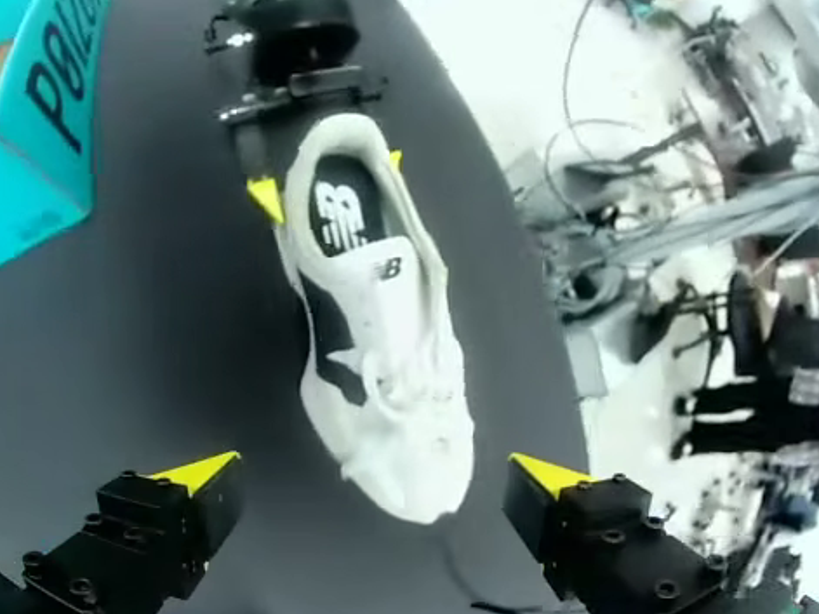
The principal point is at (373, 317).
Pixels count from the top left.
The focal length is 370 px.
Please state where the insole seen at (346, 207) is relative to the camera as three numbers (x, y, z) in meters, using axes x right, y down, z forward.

-0.022, -0.082, 0.253

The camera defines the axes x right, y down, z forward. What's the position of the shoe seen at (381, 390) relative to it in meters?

0.003, 0.040, 0.214

